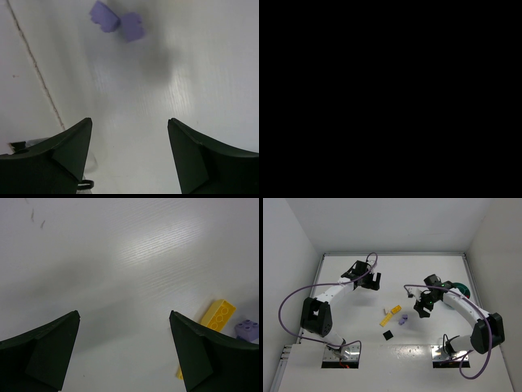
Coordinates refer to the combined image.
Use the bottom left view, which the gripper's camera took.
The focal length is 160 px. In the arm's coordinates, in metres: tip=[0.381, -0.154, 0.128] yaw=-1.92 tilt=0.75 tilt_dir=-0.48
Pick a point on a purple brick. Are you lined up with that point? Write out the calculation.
Purple brick: pixel (247, 329)
Where the gripper would land if it went straight down: (118, 297)
Offset right in the picture ≈ 0.229 m
Offset up in the picture ≈ -0.061 m
Picture right, in the arm's axes = (cos(yaw), sin(yaw)) = (cos(-1.92), sin(-1.92)) = (-0.342, -0.940)
Picture up, in the arm's axes = (-sin(yaw), cos(yaw)) = (0.940, -0.342)
Move = offset right × picture right + offset up × picture up = 0.229 × (-0.342, -0.940) + (-0.061) × (0.940, -0.342) = (-0.136, -0.194) m
Goal = tip + move = (0.381, -0.154) + (-0.136, -0.194) = (0.245, -0.348) m
Length of the move = √((-0.136)² + (-0.194)²) = 0.237 m
Lined up (within 0.02 m)? 0.237 ≥ 0.02, so no
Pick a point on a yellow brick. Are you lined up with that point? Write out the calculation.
Yellow brick: pixel (218, 315)
Where the gripper would land if it went straight down: (118, 297)
Offset right in the picture ≈ 0.173 m
Offset up in the picture ≈ -0.035 m
Picture right, in the arm's axes = (cos(yaw), sin(yaw)) = (cos(-1.92), sin(-1.92)) = (-0.342, -0.940)
Picture up, in the arm's axes = (-sin(yaw), cos(yaw)) = (0.940, -0.342)
Move = offset right × picture right + offset up × picture up = 0.173 × (-0.342, -0.940) + (-0.035) × (0.940, -0.342) = (-0.092, -0.151) m
Goal = tip + move = (0.381, -0.154) + (-0.092, -0.151) = (0.289, -0.305) m
Length of the move = √((-0.092)² + (-0.151)²) = 0.177 m
Lined up (within 0.02 m)? 0.177 ≥ 0.02, so no
